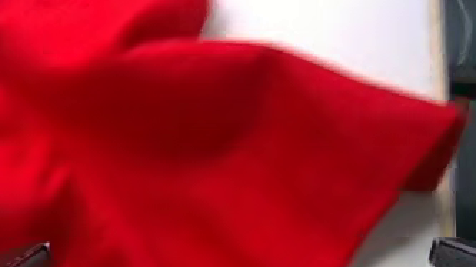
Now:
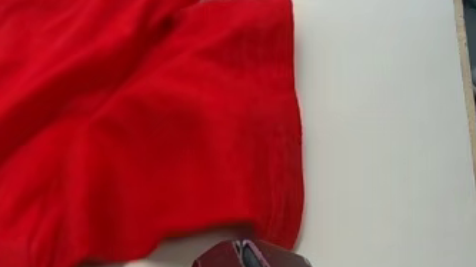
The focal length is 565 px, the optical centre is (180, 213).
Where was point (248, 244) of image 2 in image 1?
on the gripper
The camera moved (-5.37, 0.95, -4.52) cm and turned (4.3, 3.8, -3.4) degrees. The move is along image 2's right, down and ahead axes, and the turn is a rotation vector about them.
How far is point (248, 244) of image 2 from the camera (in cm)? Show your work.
In image 1: it moves with the camera, so can't triangulate
Estimated depth ≈ 8.4 cm
